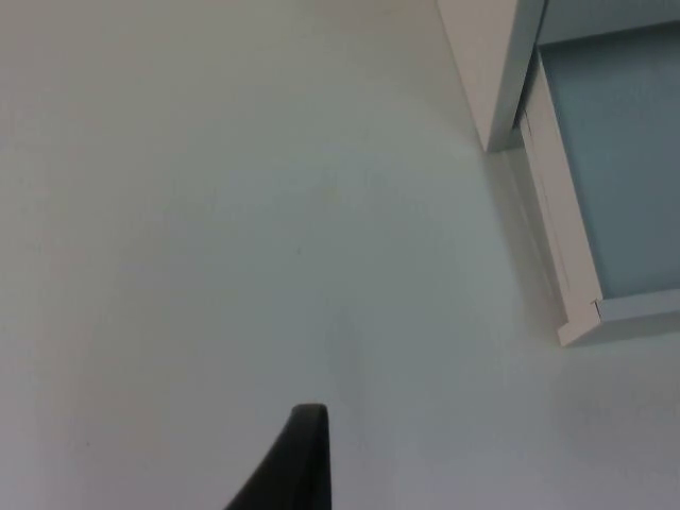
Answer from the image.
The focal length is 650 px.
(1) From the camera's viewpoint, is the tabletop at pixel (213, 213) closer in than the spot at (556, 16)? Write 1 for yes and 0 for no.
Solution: 0
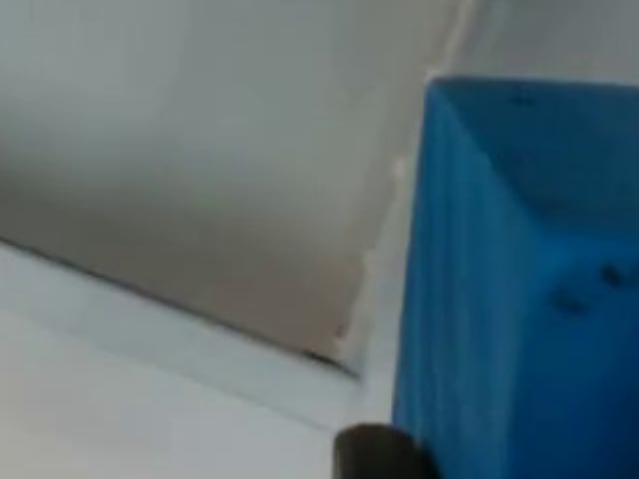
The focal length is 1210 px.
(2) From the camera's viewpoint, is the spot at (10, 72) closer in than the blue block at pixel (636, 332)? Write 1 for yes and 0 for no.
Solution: 0
